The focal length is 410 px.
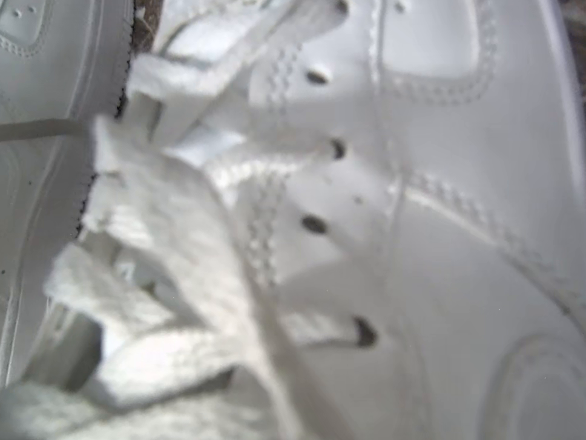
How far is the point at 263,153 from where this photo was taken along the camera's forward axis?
0.062 meters

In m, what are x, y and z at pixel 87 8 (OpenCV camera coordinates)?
(-0.104, -0.097, 0.204)

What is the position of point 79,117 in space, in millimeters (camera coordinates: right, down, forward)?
(-109, -47, 201)

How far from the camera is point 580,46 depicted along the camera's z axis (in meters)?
0.134

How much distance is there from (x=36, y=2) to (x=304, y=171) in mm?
191

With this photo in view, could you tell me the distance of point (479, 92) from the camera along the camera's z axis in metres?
0.076

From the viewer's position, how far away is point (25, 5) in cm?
18.1

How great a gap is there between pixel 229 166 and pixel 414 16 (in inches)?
1.65

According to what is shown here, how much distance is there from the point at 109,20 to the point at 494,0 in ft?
0.640

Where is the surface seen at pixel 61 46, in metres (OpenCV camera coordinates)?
(-0.111, -0.076, 0.192)

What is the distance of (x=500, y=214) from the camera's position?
0.070 meters

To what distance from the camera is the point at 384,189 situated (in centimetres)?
6.3

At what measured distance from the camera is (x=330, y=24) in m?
0.074

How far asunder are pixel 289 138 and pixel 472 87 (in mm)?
35

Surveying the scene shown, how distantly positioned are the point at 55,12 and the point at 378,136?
0.193 meters

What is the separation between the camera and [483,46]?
8.0 centimetres

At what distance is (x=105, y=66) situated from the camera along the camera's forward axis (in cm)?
21.2
